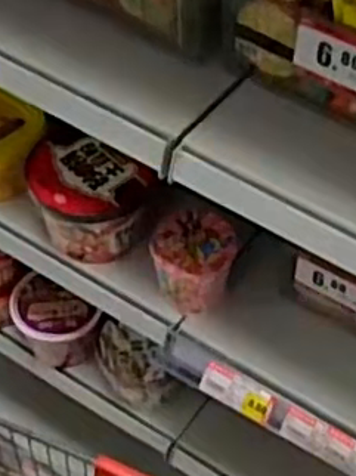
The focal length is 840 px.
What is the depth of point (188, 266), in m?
0.924
